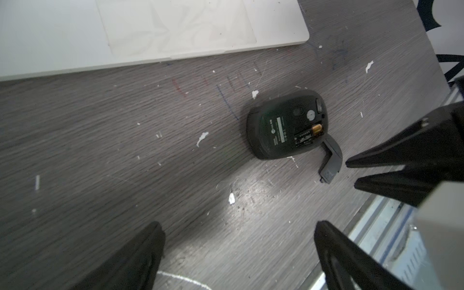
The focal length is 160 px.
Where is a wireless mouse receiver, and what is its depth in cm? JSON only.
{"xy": [287, 125], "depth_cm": 15.5}
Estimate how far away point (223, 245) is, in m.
0.145
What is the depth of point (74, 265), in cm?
10.7
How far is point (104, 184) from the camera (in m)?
0.118
